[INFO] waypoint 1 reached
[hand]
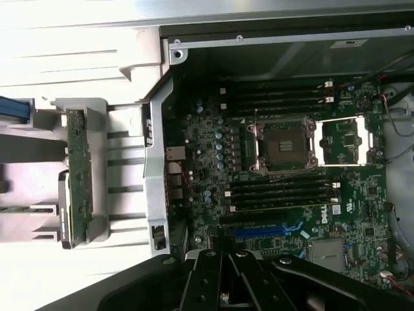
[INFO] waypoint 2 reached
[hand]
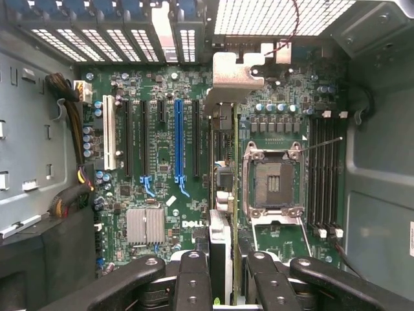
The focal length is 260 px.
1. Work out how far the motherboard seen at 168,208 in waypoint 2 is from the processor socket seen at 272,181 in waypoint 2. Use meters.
0.131 meters
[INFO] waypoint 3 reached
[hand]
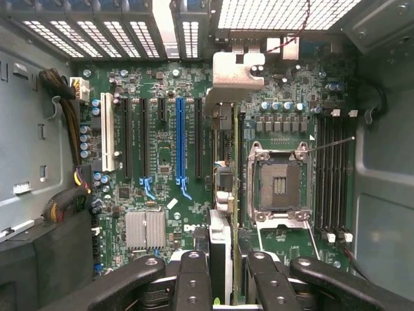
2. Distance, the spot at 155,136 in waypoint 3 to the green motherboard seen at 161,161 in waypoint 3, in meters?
0.030 meters
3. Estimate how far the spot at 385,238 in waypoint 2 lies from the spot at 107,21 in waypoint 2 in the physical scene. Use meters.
0.322 meters
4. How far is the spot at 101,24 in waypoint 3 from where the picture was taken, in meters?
0.197 meters
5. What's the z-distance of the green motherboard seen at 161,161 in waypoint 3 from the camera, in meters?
0.294 meters
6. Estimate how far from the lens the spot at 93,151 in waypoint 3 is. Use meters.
0.290 meters
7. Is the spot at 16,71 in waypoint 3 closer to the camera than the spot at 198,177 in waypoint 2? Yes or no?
yes
